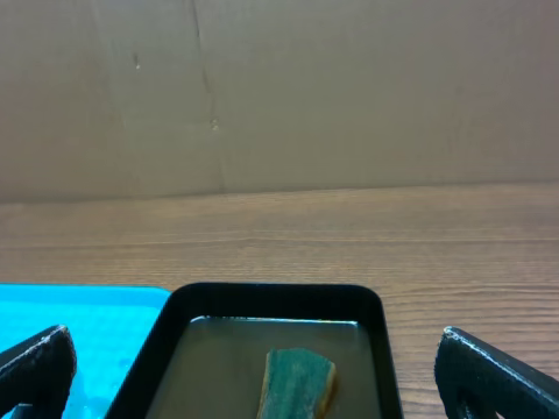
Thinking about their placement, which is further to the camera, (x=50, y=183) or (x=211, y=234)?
(x=50, y=183)

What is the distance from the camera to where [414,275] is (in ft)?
1.368

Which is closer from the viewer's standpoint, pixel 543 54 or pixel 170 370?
pixel 170 370

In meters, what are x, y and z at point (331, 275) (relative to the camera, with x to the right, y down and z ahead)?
(0.057, 0.073, 0.427)

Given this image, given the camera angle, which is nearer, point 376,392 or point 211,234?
point 376,392

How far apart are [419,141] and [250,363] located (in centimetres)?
42.7

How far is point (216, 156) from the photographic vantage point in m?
0.620

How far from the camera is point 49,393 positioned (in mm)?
82

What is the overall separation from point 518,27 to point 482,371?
22.48 inches

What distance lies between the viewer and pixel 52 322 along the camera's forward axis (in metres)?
0.377

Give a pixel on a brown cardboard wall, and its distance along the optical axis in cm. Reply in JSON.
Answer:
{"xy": [256, 94], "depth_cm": 56.8}

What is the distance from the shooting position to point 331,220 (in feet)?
1.772

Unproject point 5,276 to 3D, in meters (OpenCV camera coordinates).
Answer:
(-0.356, 0.087, 0.463)

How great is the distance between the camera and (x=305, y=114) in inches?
22.74

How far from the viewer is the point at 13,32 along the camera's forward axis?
54.4cm

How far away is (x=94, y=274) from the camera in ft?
1.496

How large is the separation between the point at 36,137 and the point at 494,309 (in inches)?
27.94

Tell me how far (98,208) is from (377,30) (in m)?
0.524
